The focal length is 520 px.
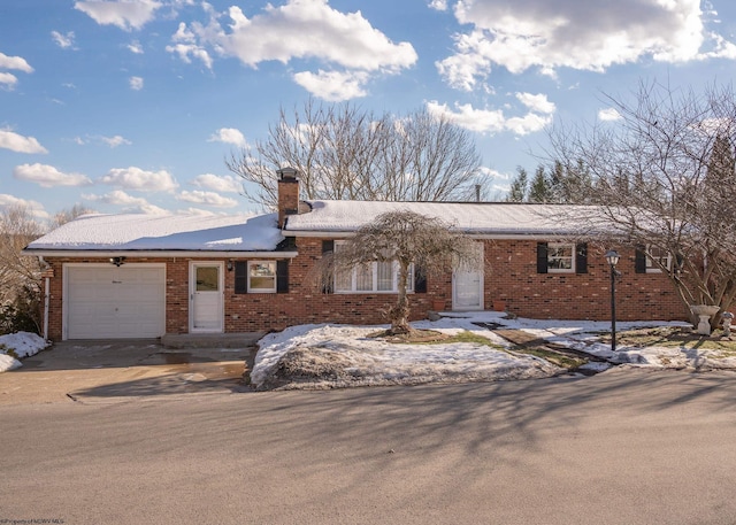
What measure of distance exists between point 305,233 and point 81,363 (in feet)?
20.1

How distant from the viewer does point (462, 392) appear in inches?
290

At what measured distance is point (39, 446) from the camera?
521cm

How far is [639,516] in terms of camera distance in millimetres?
3564

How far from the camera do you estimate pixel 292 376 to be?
27.0ft

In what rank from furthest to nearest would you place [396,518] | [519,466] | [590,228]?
1. [590,228]
2. [519,466]
3. [396,518]

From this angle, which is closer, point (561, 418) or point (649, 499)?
point (649, 499)

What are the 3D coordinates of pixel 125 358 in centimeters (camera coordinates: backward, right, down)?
(-1110, -518, 207)

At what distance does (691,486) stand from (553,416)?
202cm

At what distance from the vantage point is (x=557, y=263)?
15.7 metres

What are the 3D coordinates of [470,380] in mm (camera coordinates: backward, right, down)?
(-8172, 1620, 1864)

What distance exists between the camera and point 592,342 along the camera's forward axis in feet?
37.0

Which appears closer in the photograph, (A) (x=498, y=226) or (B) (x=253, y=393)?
(B) (x=253, y=393)

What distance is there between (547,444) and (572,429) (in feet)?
2.10

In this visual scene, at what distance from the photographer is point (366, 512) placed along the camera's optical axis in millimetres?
3646

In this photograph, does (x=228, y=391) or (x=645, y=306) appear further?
(x=645, y=306)

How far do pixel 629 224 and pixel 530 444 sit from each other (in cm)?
896

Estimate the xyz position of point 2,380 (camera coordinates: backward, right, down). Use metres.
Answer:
(-9.02, -6.34, 2.06)

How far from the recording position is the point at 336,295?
1449 centimetres

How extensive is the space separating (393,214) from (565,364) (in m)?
4.59

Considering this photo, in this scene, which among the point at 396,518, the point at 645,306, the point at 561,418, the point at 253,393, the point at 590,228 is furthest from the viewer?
the point at 645,306

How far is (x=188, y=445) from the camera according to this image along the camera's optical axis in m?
5.18

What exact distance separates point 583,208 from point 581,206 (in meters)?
0.48
